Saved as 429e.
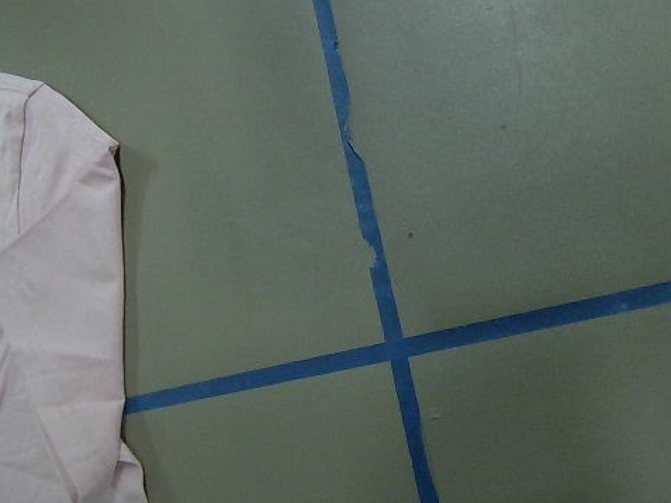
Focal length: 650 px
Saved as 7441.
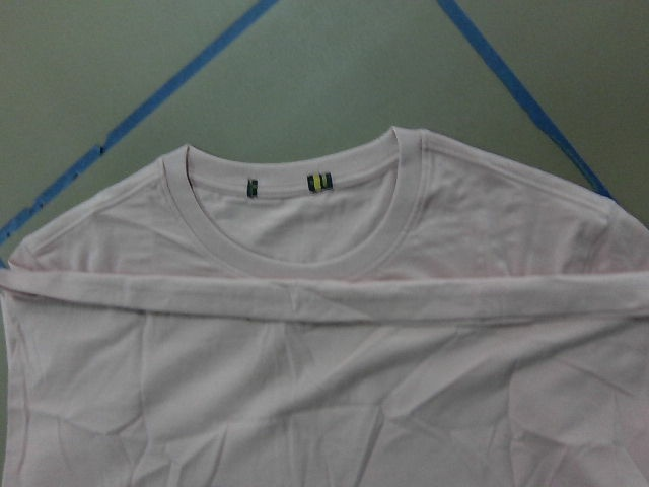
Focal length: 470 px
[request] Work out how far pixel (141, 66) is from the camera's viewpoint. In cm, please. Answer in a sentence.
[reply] The range from the camera to pixel (141, 66) is 35.7 centimeters.
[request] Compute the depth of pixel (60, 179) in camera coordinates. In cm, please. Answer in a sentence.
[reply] The z-distance from the camera to pixel (60, 179) is 36.6 centimeters.
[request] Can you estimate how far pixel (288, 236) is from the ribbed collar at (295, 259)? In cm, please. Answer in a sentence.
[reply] The vector from the ribbed collar at (295, 259) to pixel (288, 236) has a length of 1.7 centimeters.
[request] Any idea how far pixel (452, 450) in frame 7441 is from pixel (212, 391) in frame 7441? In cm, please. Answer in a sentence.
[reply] A straight line from pixel (452, 450) in frame 7441 to pixel (212, 391) in frame 7441 would be 17.7 centimeters long.
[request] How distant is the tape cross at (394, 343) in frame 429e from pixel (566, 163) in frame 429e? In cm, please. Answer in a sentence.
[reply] Measured point to point, pixel (566, 163) in frame 429e and the tape cross at (394, 343) in frame 429e are 12.7 centimeters apart.
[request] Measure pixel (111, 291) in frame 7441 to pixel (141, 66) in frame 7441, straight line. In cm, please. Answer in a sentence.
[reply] Pixel (111, 291) in frame 7441 and pixel (141, 66) in frame 7441 sit about 17.4 centimeters from each other.
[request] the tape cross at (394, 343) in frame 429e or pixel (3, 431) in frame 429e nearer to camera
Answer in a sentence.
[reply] In the comparison between the tape cross at (394, 343) in frame 429e and pixel (3, 431) in frame 429e, the closer to the camera is the tape cross at (394, 343) in frame 429e.
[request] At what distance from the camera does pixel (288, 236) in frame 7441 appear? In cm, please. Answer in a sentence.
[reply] Looking through the camera, pixel (288, 236) in frame 7441 is about 34.2 centimeters away.
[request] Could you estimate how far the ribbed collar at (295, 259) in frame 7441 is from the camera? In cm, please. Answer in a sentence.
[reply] The ribbed collar at (295, 259) in frame 7441 lies at roughly 34.1 centimeters from the camera.
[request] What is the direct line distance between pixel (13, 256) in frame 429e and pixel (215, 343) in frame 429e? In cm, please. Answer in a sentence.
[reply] Taking depth into account, pixel (13, 256) in frame 429e and pixel (215, 343) in frame 429e are 15.3 centimeters apart.
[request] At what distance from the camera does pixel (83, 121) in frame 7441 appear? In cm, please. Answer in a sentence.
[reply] The distance between the lens and pixel (83, 121) in frame 7441 is 36.3 centimeters.
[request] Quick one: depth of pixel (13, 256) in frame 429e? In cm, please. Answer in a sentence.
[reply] The depth at pixel (13, 256) in frame 429e is 41.2 centimeters.
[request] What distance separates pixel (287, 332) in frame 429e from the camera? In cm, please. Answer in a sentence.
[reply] The camera sees pixel (287, 332) in frame 429e at a depth of 36.2 centimeters.
